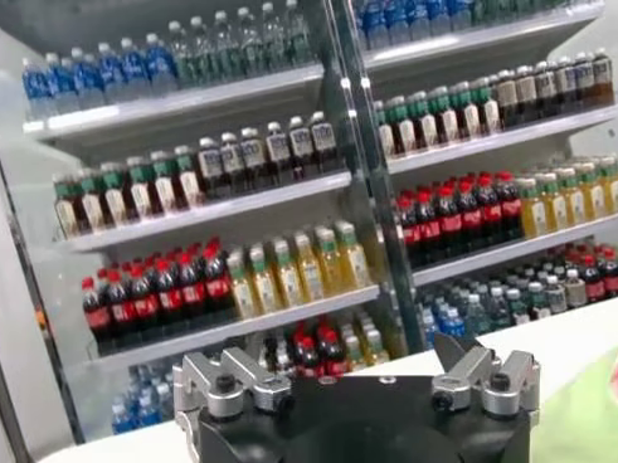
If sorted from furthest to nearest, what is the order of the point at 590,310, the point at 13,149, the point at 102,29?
1. the point at 102,29
2. the point at 13,149
3. the point at 590,310

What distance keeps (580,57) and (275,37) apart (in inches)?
39.81

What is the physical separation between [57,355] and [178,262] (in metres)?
0.397

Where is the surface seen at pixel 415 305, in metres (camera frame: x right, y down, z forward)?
(0.317, 0.218, 1.217)

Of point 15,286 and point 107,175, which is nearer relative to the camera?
point 107,175

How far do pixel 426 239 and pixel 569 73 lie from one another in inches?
28.89

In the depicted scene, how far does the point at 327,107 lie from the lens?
1.315m

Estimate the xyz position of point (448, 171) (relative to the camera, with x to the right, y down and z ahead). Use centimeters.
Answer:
(53.4, -22.8, 157.1)

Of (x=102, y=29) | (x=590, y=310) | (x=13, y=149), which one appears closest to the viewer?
(x=590, y=310)

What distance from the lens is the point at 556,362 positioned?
460 millimetres

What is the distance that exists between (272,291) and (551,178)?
97.7 centimetres

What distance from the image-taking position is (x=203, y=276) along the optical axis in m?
1.265

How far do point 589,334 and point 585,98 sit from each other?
1.191m

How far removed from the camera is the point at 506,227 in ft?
4.421

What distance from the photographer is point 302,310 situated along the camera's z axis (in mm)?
1251

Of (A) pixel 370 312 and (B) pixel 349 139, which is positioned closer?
(B) pixel 349 139

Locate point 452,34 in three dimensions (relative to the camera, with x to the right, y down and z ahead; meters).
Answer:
(0.463, -0.634, 1.325)

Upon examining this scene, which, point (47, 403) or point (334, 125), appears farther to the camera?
point (47, 403)

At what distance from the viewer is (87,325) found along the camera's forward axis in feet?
4.112

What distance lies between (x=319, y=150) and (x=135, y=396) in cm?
96.9

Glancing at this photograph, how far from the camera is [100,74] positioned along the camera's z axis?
1246mm

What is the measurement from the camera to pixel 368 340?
1316 mm

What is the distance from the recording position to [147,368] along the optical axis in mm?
1493
